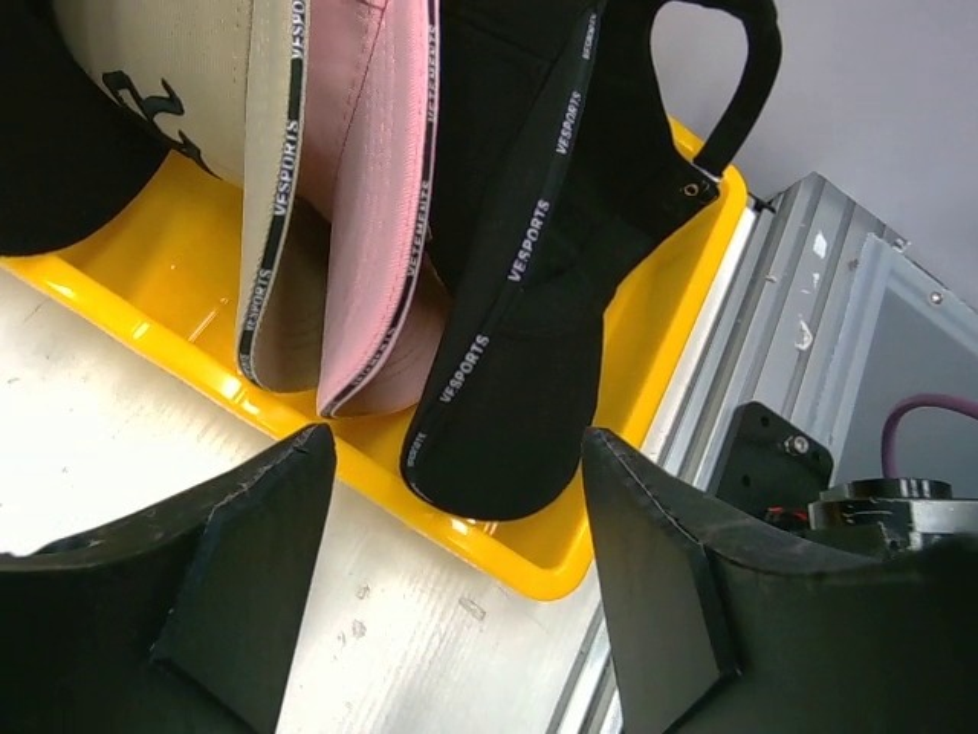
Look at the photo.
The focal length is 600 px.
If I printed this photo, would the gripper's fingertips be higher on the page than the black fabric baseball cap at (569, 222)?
no
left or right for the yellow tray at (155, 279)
left
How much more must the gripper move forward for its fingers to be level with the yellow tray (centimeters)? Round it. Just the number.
12
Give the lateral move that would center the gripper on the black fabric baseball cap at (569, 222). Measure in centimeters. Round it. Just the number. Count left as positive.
-6
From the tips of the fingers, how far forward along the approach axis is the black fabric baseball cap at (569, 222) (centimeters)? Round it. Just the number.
20
